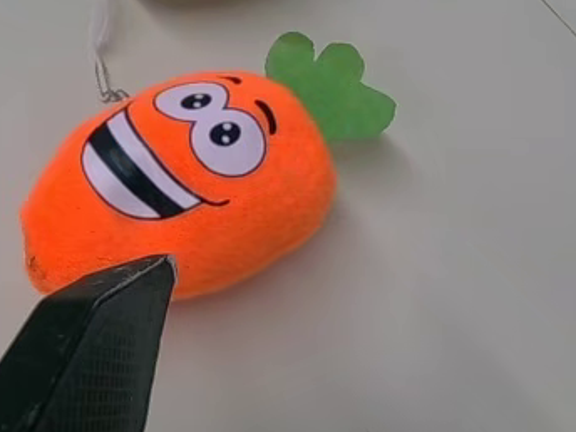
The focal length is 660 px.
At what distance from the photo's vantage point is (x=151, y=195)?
0.179 m

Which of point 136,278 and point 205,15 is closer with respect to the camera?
point 136,278

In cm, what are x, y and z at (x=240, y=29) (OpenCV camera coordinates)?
(-1.8, -7.3, 25.7)

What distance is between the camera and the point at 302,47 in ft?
0.733

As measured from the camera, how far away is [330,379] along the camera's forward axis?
0.666 ft

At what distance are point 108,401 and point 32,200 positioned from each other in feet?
0.401

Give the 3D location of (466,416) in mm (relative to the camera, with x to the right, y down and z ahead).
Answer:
(56, 63, 203)

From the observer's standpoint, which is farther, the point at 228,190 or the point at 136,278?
the point at 228,190

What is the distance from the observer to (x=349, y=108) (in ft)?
0.743

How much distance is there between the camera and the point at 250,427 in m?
0.189

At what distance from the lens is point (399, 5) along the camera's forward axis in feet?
0.898

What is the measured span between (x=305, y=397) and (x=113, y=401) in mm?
126

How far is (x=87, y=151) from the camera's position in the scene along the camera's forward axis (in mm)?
184

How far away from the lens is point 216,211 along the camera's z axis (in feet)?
0.595

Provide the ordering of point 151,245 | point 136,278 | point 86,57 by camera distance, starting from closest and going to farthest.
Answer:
point 136,278, point 151,245, point 86,57

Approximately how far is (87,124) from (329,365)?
102 millimetres

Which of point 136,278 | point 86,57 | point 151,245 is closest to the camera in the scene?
point 136,278

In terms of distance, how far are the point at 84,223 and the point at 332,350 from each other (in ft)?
0.275

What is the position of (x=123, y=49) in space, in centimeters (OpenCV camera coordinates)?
(-6.0, -6.2, 24.7)

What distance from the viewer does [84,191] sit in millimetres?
179

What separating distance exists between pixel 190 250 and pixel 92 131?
44 mm

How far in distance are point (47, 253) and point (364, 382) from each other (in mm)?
100

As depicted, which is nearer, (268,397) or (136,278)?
(136,278)
